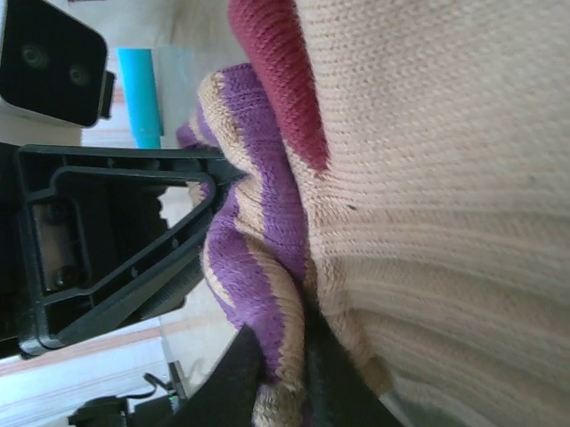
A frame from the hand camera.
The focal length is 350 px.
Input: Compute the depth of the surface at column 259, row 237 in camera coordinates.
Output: 0.086 metres
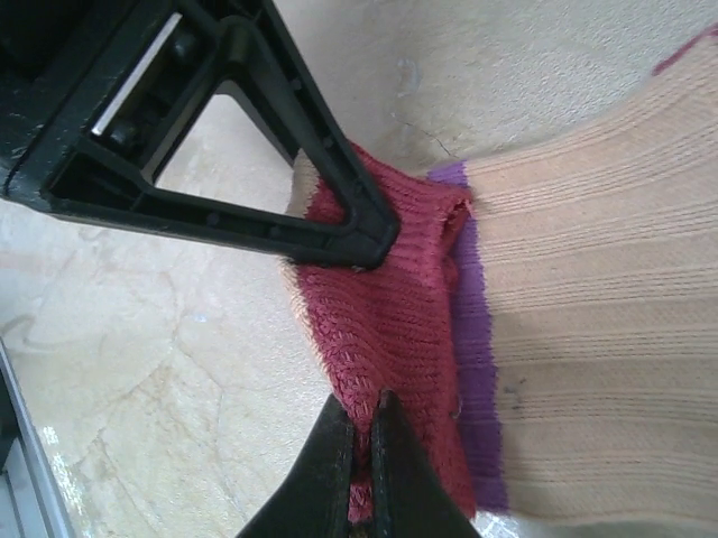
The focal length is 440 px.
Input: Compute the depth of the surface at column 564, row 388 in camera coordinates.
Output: 0.101 metres
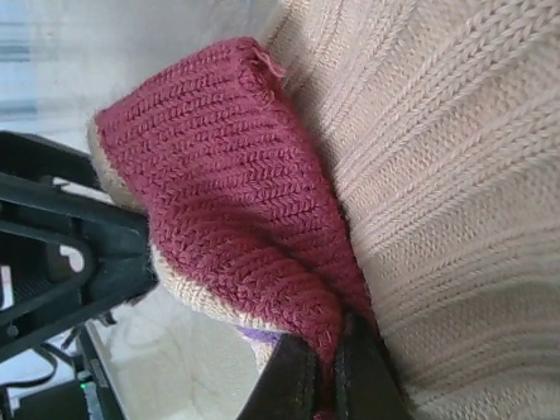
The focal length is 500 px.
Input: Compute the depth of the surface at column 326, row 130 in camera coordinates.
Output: 0.096 metres
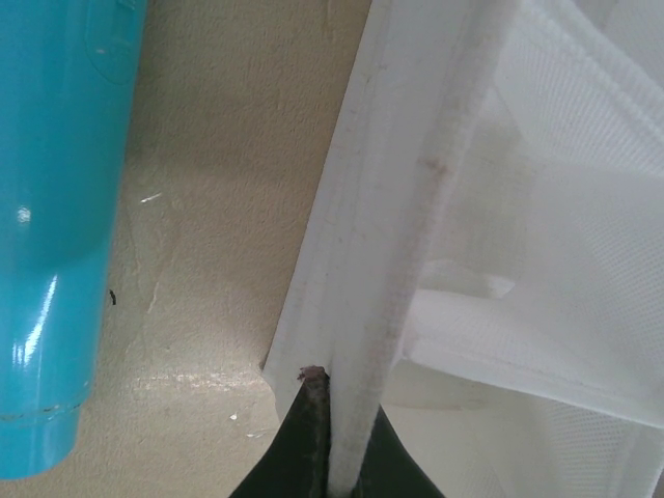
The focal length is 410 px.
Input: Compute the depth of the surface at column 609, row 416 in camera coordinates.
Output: 0.185 metres
